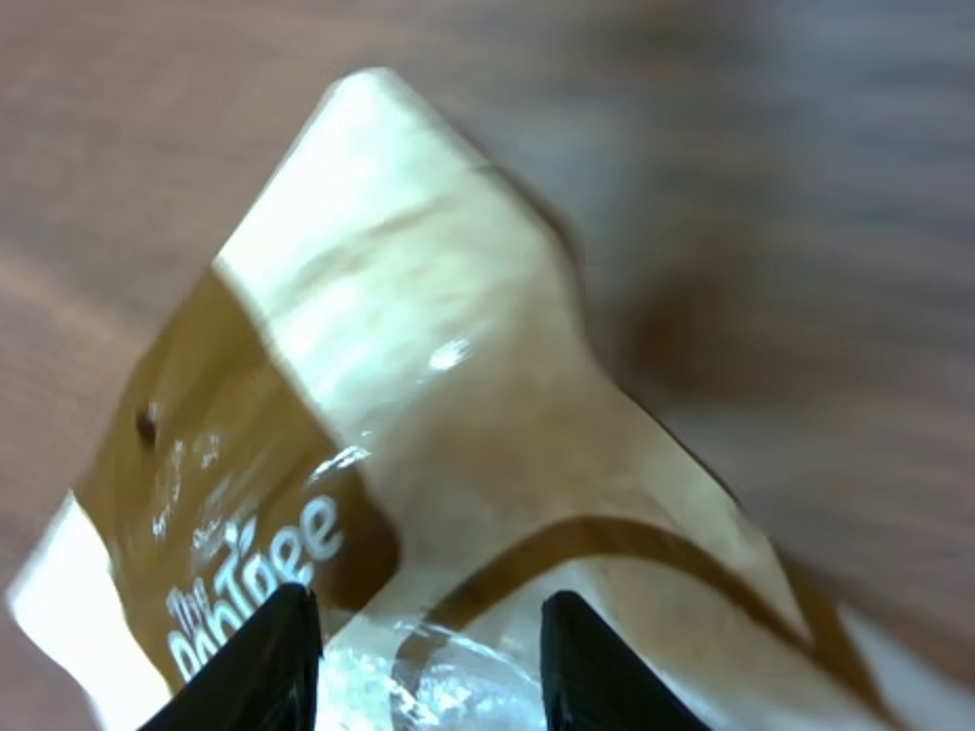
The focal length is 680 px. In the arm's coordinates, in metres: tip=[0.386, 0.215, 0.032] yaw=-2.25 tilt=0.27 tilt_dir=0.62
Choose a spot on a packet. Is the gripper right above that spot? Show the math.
Packet: at (378, 442)
Where the gripper would land: (486, 514)
Error right in the image ≈ -0.019 m
Error up in the image ≈ 0.011 m
Image right, in the arm's axes = (cos(yaw), sin(yaw)) = (cos(-2.25), sin(-2.25)) = (-0.628, -0.778)
Image up, in the arm's axes = (-sin(yaw), cos(yaw)) = (0.778, -0.628)
Move = error right * image right + error up * image up = -0.019 * (-0.628, -0.778) + 0.011 * (0.778, -0.628) = (0.020, 0.008) m
Goal = tip + move = (0.386, 0.215) + (0.020, 0.008) = (0.406, 0.223) m
Distance to move = sqrt(0.020^2 + 0.008^2) = 0.022 m
Lined up (within 0.02 m)? 0.022 >= 0.02, so no
